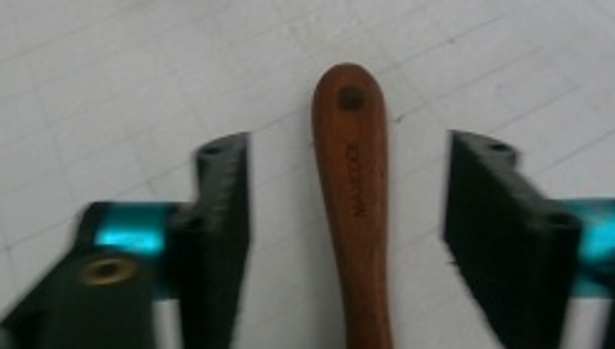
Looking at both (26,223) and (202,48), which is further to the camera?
(202,48)

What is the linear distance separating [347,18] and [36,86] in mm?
120

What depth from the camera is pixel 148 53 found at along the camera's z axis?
7.99 inches

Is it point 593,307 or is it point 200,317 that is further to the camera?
point 593,307

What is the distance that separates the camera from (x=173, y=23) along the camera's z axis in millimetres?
209

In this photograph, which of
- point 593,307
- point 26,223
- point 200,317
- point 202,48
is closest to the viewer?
point 200,317

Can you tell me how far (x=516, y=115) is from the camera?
182 millimetres

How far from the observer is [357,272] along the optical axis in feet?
0.484

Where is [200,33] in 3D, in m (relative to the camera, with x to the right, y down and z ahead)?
(-0.041, -0.054, 0.206)

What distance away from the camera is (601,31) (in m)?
0.197

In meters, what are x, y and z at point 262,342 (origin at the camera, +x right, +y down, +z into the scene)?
(-0.012, 0.046, 0.151)

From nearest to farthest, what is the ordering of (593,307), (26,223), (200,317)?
(200,317)
(593,307)
(26,223)

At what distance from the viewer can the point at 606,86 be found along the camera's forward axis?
0.609 ft

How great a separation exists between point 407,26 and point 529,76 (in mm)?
47

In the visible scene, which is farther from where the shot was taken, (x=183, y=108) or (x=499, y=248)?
(x=183, y=108)

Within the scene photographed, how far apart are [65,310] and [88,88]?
152mm

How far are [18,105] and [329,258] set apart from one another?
0.127 meters

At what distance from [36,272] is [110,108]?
0.203ft

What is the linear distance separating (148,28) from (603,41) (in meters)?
0.170

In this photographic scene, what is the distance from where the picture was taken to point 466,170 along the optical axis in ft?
0.312

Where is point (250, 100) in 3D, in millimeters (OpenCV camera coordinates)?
(-20, -26, 189)

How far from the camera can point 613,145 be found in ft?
0.573

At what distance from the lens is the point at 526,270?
76mm
